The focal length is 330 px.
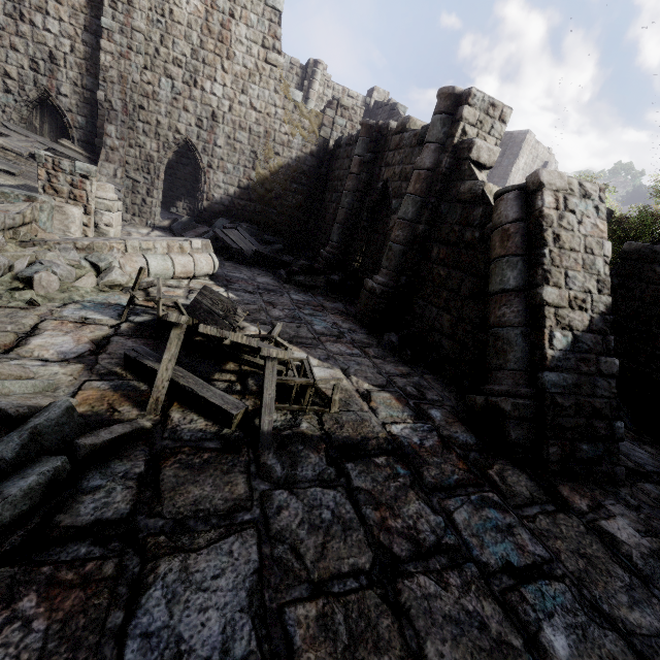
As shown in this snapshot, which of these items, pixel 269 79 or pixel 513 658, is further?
pixel 269 79

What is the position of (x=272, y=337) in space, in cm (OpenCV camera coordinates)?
(-95, 13, 545)

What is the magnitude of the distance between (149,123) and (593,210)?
16.0 meters

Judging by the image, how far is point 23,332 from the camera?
4551mm

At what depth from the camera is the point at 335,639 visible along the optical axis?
7.20ft

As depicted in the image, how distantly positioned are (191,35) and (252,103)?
3.06 metres

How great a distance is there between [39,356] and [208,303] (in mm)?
2796

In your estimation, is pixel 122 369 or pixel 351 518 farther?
pixel 122 369

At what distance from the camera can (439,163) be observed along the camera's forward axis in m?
7.95

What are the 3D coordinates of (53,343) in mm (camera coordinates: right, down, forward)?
(-3763, 189, 4484)

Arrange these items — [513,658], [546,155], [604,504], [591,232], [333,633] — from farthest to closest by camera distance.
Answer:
[546,155] > [591,232] > [604,504] > [513,658] > [333,633]

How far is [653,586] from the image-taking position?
10.8ft

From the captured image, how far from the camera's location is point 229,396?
4023 mm

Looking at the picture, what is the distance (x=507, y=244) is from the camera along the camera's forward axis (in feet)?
18.5

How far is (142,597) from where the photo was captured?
2.13 meters

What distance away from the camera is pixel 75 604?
2.00 metres

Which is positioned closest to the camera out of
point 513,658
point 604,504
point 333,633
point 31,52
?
point 333,633

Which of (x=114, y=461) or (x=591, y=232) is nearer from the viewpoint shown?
(x=114, y=461)

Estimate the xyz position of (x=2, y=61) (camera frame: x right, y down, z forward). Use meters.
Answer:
(-11.82, -9.70, 11.91)

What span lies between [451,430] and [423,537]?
7.39 feet

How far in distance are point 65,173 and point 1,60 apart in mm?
7419

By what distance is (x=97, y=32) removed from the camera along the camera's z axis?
12320 millimetres

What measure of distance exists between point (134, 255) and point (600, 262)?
9.40 meters
